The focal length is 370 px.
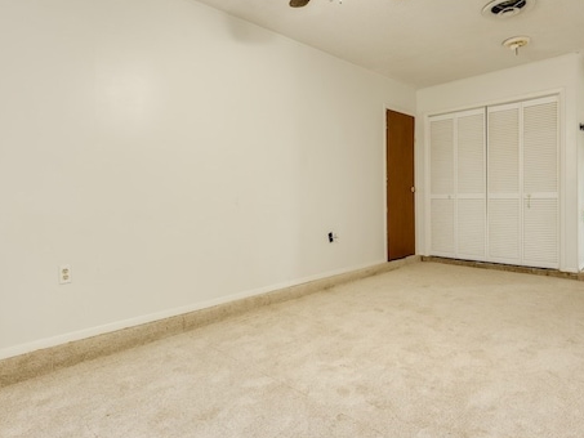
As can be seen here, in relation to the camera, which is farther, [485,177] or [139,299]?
[485,177]

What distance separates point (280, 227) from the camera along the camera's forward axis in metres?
3.42

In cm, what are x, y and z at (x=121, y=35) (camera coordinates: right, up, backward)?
(-109, 119, -246)

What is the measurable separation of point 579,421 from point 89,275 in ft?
8.54

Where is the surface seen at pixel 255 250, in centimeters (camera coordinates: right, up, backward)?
(-29, -26, -324)

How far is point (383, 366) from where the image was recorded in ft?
6.67

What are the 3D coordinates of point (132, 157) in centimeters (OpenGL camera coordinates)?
(-104, 41, -253)

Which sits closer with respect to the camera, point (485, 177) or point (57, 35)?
point (57, 35)

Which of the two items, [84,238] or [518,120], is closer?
[84,238]

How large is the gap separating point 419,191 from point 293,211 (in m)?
2.35

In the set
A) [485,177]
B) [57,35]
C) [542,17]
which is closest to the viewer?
[57,35]

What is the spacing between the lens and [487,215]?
4.46 meters

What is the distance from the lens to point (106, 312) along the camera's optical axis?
96.6 inches

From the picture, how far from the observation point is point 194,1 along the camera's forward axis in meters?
2.78

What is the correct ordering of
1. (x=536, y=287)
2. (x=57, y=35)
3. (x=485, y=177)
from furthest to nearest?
(x=485, y=177) > (x=536, y=287) > (x=57, y=35)

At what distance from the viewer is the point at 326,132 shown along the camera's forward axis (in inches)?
150

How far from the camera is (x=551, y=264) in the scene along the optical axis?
3.98m

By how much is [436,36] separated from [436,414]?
3160 mm

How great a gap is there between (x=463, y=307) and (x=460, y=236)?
77.7 inches

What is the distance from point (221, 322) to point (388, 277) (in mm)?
2065

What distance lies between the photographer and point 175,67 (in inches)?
106

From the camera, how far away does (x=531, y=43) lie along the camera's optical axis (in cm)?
341

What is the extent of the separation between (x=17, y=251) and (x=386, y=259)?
11.8ft
